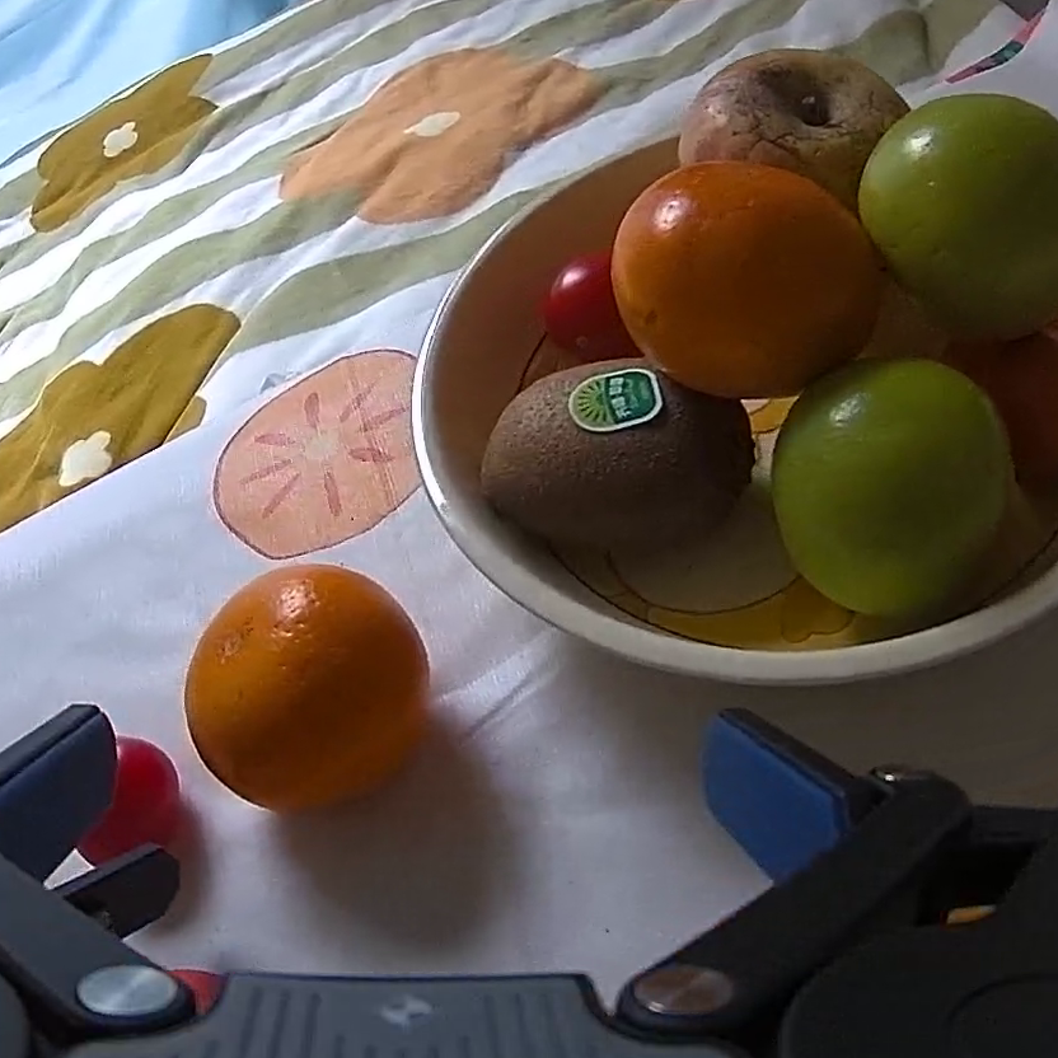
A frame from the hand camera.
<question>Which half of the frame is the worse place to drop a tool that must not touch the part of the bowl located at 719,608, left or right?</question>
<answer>Right.</answer>
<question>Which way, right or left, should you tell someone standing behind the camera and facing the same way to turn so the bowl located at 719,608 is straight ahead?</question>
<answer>Right.</answer>
